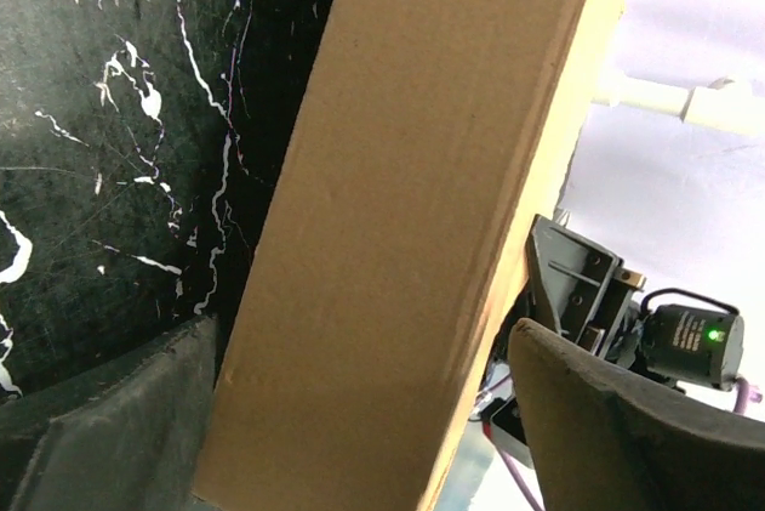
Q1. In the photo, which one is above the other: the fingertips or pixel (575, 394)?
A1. the fingertips

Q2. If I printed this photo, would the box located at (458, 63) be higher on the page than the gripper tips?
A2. yes

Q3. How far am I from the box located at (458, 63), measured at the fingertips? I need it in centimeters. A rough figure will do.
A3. 7 cm

